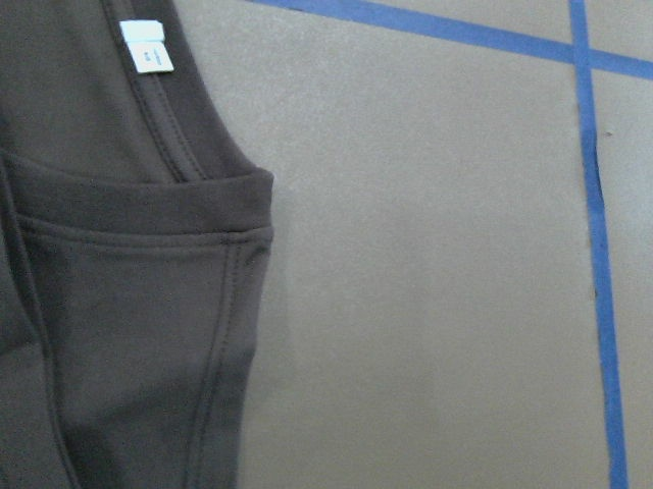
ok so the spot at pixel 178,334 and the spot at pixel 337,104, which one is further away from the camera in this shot the spot at pixel 337,104
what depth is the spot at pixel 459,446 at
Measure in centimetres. 17.5cm
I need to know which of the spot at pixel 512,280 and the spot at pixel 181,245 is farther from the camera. the spot at pixel 512,280
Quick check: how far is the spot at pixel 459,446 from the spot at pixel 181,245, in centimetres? 12.4cm
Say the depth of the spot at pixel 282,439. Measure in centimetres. 15.6cm
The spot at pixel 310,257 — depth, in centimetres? 16.9cm
